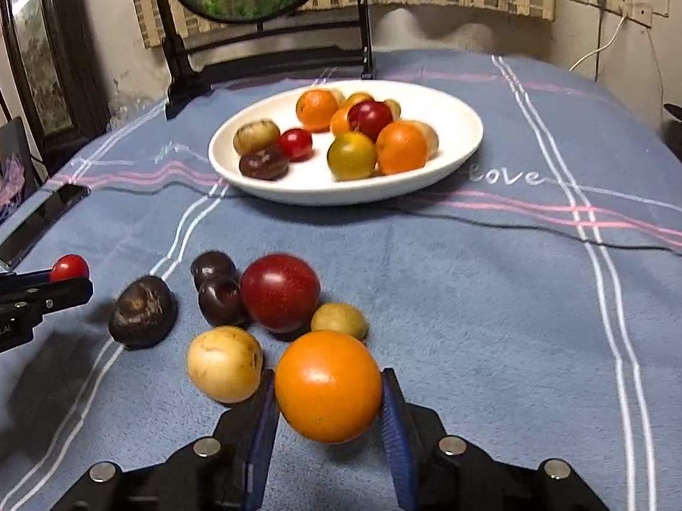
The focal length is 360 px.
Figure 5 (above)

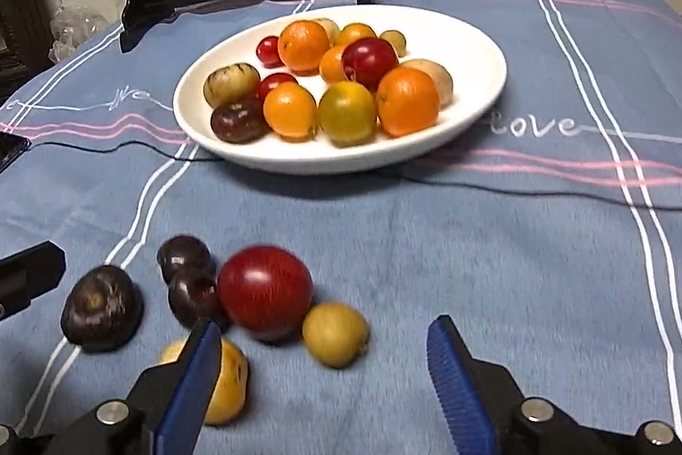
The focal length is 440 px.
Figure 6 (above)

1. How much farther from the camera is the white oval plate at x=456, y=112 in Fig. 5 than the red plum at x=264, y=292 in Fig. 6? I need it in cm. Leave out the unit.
13.5
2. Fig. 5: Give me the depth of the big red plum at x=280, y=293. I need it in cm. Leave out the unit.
17.0
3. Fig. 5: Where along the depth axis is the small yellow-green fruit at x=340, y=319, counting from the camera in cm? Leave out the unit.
16.9
